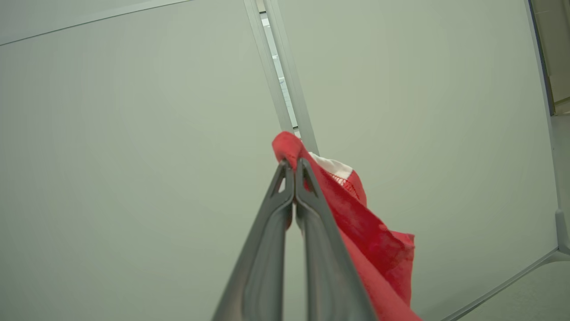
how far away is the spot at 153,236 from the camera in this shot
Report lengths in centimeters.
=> 53.6
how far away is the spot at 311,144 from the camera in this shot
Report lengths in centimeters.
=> 59.2
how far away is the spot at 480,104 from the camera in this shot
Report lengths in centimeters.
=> 70.7
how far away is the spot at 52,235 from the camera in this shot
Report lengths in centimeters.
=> 49.2
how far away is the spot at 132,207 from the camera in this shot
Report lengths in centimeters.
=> 52.7
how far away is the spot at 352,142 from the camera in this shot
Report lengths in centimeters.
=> 62.3
